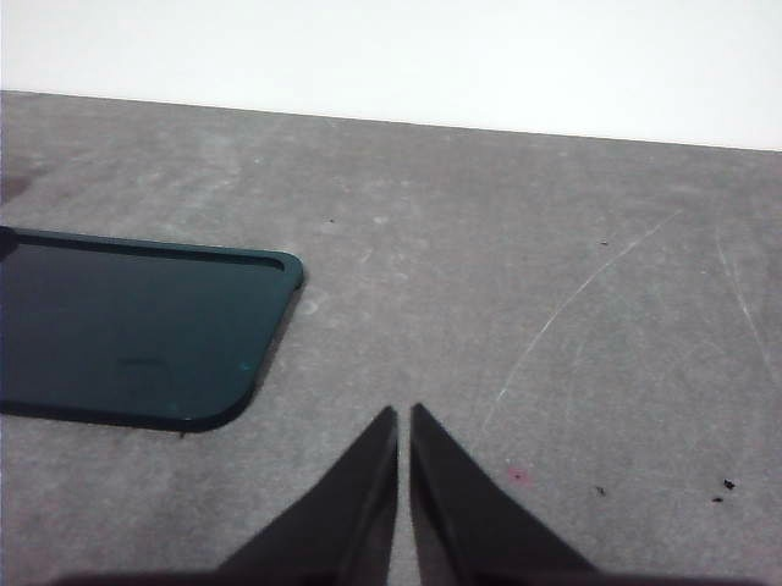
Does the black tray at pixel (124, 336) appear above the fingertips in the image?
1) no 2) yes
2

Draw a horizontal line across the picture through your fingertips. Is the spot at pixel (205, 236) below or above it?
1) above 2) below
1

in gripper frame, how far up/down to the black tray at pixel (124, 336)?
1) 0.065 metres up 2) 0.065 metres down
2

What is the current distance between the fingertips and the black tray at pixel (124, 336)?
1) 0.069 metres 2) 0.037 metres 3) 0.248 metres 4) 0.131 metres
3

